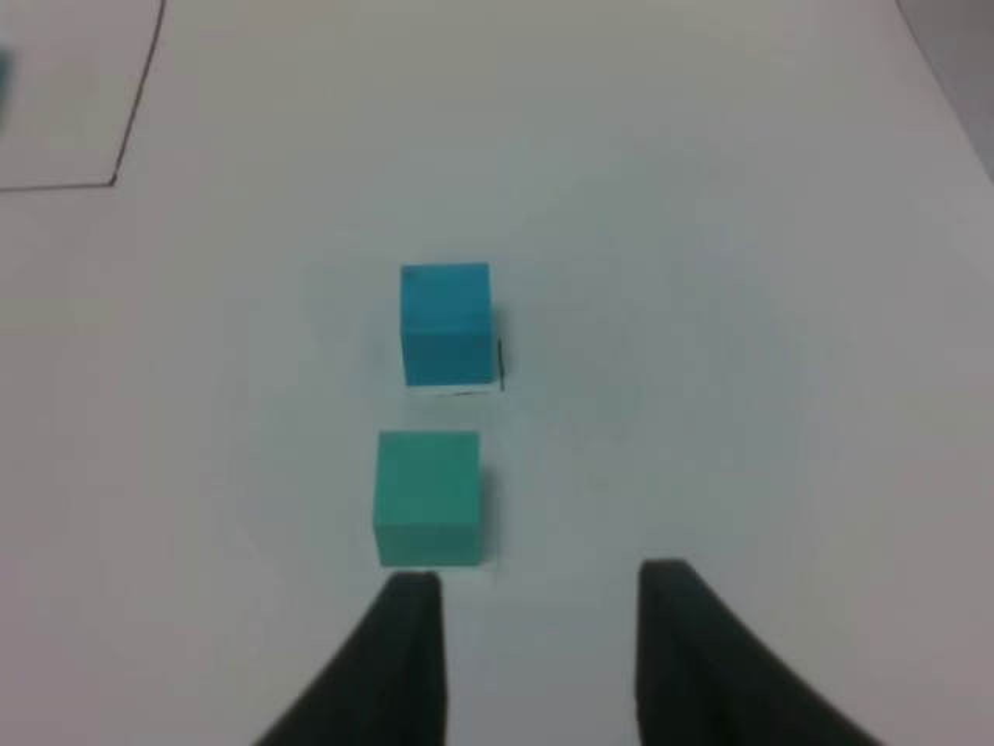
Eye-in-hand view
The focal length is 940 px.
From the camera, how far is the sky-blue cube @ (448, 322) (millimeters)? Approximately 410mm
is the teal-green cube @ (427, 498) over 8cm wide No
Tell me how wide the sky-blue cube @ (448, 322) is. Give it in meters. Approximately 0.040m
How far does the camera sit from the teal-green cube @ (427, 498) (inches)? Approximately 14.2in
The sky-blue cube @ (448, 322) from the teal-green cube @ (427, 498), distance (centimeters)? Approximately 8.6cm
